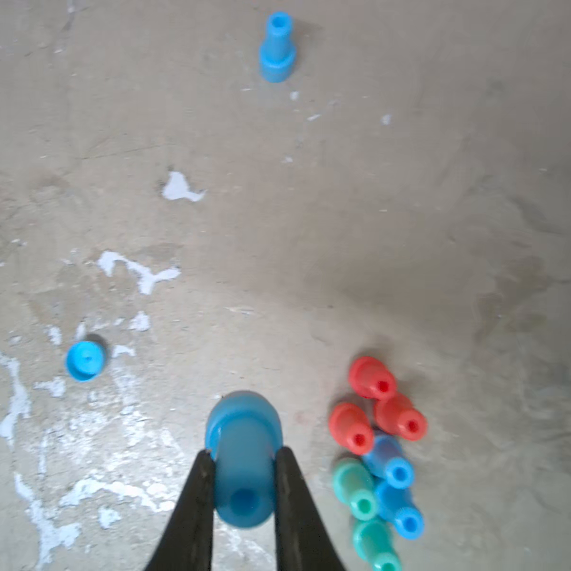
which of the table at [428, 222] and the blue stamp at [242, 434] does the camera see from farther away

the table

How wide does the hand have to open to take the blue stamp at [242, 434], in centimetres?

around 1.7 centimetres

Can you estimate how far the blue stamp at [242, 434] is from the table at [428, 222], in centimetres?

around 21.6 centimetres

